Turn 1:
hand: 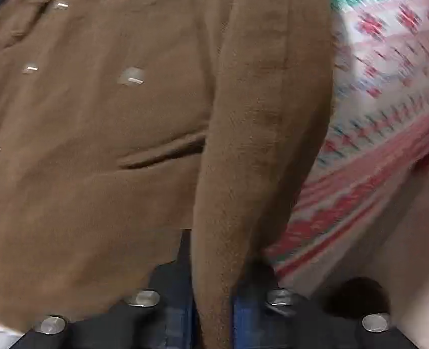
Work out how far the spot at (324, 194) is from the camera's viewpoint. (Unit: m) 0.142 meters
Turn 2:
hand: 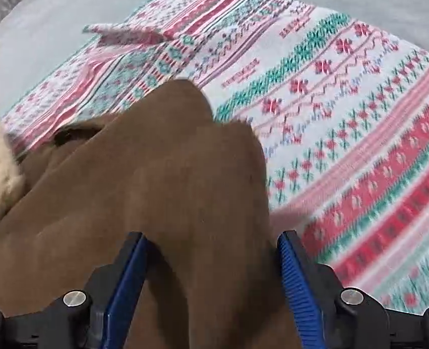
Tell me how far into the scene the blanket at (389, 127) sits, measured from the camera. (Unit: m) 0.185 meters
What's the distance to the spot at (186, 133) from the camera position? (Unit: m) 0.182 meters
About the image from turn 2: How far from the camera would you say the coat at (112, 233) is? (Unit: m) 0.162 meters
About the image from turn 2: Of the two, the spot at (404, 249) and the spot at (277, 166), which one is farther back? the spot at (277, 166)
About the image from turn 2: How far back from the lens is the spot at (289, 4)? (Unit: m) 0.297 meters
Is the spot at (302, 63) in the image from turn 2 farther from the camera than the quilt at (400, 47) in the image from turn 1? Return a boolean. true
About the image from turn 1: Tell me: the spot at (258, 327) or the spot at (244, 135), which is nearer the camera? the spot at (258, 327)
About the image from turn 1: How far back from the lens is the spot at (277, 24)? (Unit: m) 0.103 meters
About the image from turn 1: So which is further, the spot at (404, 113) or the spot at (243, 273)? the spot at (404, 113)
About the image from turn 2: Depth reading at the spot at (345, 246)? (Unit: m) 0.161 meters
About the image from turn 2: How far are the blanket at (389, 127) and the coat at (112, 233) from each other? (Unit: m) 0.186 meters
